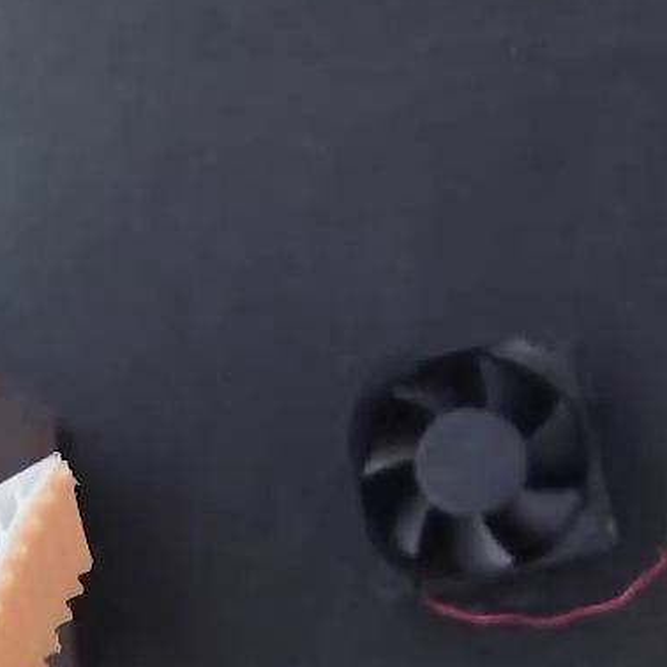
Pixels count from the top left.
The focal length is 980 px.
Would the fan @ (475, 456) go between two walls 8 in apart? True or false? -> True.
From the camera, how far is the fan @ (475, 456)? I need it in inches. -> 14.4 in.
